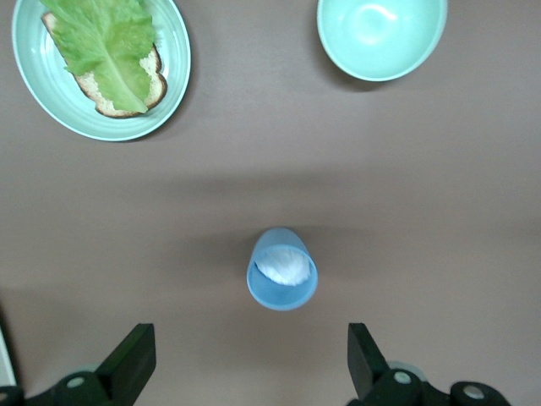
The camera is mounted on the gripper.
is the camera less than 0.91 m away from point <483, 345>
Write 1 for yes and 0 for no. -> 1
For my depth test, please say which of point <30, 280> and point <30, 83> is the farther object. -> Point <30, 280> sits farther back.
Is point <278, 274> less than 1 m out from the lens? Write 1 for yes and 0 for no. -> 1
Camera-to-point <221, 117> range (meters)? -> It's about 0.424 m away.
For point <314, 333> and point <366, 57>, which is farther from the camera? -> Probably point <314, 333>.
